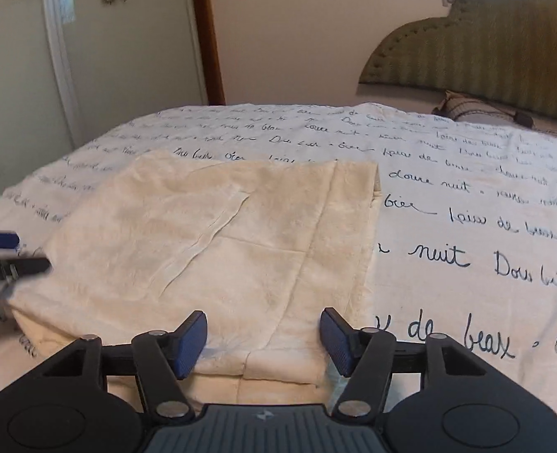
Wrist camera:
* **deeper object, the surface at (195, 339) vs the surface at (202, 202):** the surface at (202, 202)
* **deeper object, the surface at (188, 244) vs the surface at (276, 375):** the surface at (188, 244)
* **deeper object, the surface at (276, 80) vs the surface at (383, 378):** the surface at (276, 80)
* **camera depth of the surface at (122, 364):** 7.9 cm
